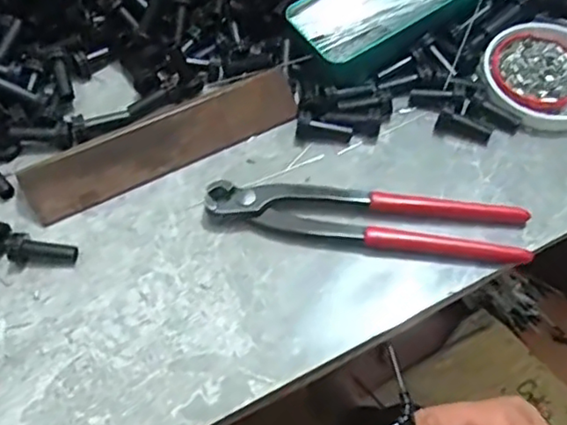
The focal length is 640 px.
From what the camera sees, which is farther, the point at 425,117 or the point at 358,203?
the point at 425,117

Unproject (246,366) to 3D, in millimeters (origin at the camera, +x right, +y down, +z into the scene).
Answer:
(-20, 86, 359)

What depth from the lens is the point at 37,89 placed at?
458mm

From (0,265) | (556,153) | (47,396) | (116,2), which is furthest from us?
(116,2)

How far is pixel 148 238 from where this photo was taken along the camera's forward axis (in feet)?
1.324

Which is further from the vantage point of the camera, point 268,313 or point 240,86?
point 240,86

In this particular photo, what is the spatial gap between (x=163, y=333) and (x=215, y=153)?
127mm

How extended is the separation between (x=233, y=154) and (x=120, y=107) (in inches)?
3.62

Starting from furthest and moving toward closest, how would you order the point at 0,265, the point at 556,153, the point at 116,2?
the point at 116,2, the point at 556,153, the point at 0,265

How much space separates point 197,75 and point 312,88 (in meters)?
0.082

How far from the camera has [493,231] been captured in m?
0.400

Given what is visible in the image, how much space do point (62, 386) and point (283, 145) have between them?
202 mm

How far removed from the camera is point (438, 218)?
1.316ft

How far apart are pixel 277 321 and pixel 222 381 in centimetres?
4.6

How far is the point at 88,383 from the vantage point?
1.174 feet

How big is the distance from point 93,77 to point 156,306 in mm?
192

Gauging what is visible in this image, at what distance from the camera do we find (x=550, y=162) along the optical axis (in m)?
0.428

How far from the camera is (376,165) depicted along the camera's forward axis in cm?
42.8

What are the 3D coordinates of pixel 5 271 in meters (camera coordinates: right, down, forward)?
(-0.166, 0.035, 0.393)

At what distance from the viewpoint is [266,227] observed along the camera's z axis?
39.9cm

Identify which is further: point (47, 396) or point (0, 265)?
point (0, 265)

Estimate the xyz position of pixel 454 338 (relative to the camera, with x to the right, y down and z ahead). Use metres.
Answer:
(0.298, 0.219, 1.097)

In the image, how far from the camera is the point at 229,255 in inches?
15.55
